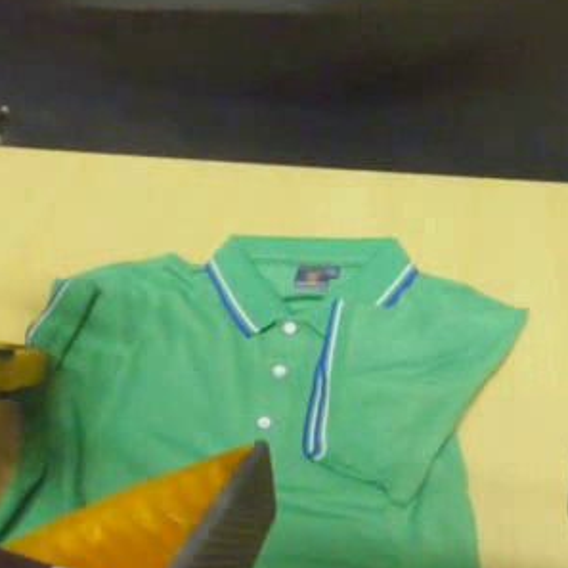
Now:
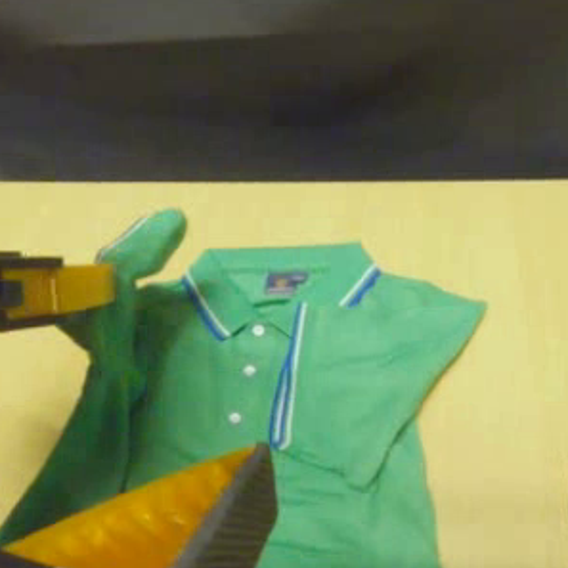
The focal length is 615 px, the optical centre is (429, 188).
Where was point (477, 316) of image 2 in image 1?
[518, 324]
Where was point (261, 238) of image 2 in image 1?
[290, 226]
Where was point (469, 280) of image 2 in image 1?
[509, 285]
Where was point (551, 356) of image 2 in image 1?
out of view
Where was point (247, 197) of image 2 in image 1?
[276, 182]
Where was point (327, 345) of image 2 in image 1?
[364, 347]
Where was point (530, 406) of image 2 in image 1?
out of view
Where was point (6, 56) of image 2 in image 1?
[27, 17]
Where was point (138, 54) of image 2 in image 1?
[170, 24]
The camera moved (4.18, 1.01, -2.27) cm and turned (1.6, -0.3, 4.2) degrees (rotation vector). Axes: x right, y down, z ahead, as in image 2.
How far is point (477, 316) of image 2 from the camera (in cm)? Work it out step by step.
In image 1: (518, 324)
Lens distortion: too large to triangulate
Depth ≈ 47.1 cm
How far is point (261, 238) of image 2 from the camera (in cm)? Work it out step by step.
In image 1: (290, 226)
Lens distortion: too large to triangulate
Depth ≈ 57.4 cm
